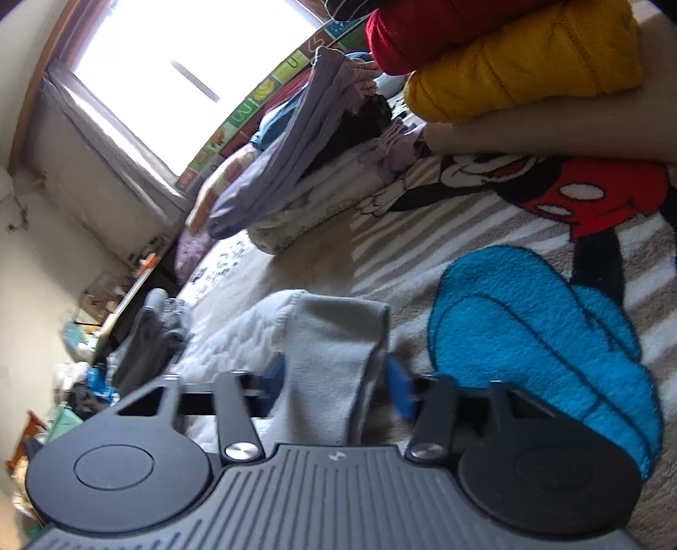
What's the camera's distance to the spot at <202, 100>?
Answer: around 1.425 meters
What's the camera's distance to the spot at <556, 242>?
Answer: around 0.117 meters
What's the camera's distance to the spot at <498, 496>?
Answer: around 0.040 meters
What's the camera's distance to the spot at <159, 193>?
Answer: around 1.584 meters
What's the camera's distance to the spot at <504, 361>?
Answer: around 0.105 meters
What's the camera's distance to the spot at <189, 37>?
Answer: around 1.199 meters
